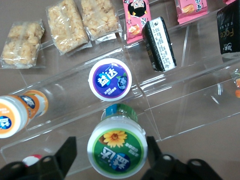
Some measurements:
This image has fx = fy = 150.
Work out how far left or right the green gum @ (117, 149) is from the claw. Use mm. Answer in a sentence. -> Measured left/right from the fingertips, the green gum @ (117, 149) sits 6 mm right.
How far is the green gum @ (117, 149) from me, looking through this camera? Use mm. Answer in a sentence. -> The estimated depth of the green gum @ (117, 149) from the camera is 127 mm.
